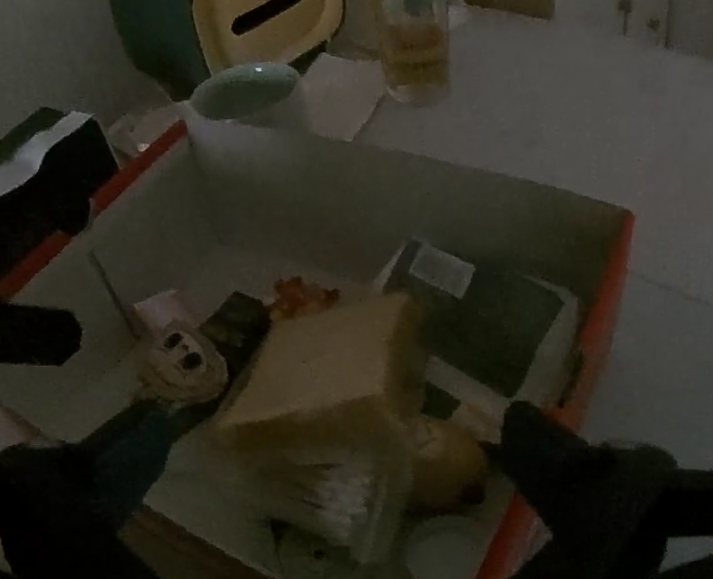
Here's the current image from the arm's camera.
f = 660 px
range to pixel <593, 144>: 49.7 cm
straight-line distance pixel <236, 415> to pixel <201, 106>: 29.0 cm
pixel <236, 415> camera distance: 28.6 cm
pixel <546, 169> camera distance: 48.5 cm
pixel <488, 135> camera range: 52.3 cm
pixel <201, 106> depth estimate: 49.1 cm
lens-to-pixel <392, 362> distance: 28.6 cm
